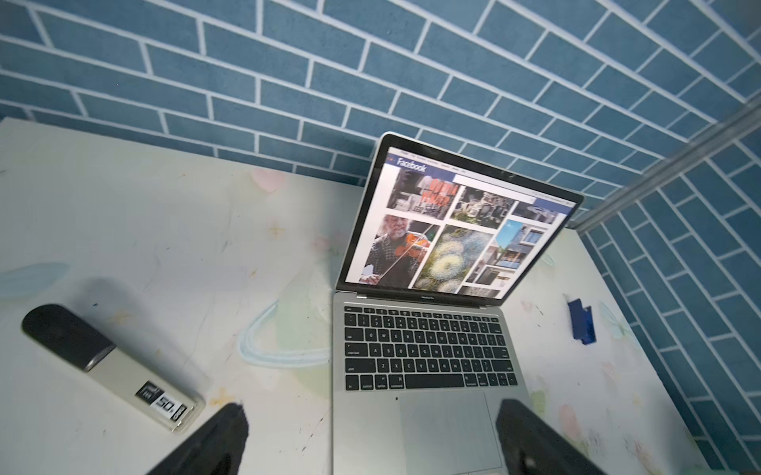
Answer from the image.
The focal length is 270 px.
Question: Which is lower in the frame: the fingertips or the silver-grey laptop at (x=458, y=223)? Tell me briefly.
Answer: In the frame, the fingertips appear lower than the silver-grey laptop at (x=458, y=223).

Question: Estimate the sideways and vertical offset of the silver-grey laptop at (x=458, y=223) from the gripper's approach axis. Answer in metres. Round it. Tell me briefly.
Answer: The gripper should go 0.11 m right and 0.03 m down.

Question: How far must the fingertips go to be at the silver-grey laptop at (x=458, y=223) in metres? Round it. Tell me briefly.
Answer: 0.28 m.

